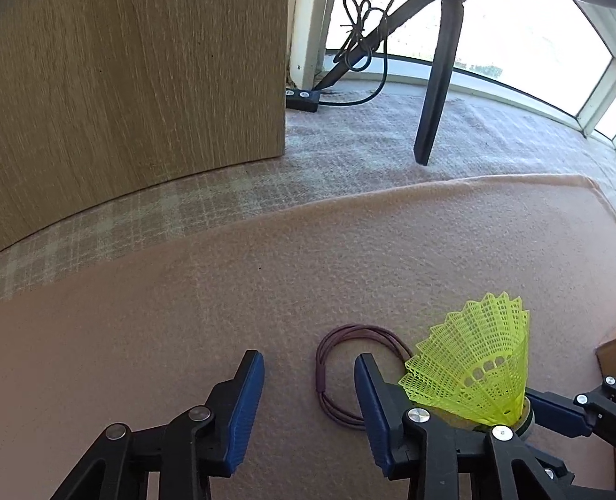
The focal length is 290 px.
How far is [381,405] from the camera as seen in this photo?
0.254 ft

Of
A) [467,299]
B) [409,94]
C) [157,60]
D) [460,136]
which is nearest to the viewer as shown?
[157,60]

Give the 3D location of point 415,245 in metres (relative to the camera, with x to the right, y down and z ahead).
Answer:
(0.064, -0.003, 0.166)

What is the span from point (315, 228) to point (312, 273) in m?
0.028

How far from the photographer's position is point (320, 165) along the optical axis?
19.7 cm

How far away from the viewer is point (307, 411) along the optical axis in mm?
110

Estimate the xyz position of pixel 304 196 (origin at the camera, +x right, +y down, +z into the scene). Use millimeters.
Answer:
(-2, -34, 179)

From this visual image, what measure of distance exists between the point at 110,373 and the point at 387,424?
12.5 centimetres

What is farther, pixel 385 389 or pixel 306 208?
pixel 306 208

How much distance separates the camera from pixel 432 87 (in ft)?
0.625

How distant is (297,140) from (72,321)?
0.640 ft

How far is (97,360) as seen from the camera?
0.355 ft

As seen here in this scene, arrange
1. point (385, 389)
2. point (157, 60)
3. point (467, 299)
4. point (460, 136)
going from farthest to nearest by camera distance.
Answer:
point (460, 136) > point (467, 299) > point (157, 60) > point (385, 389)

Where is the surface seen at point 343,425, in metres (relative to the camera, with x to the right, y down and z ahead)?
(0.015, 0.075, 0.108)

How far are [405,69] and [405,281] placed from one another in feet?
1.014

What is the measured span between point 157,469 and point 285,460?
2.35 inches

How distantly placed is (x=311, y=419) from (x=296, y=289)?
0.063 metres

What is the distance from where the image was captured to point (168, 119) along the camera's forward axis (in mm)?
146

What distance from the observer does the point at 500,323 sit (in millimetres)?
107

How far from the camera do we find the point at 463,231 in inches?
7.03

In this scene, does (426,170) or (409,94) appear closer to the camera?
(426,170)

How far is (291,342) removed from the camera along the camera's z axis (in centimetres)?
12.7

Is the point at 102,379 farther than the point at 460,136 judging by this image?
No
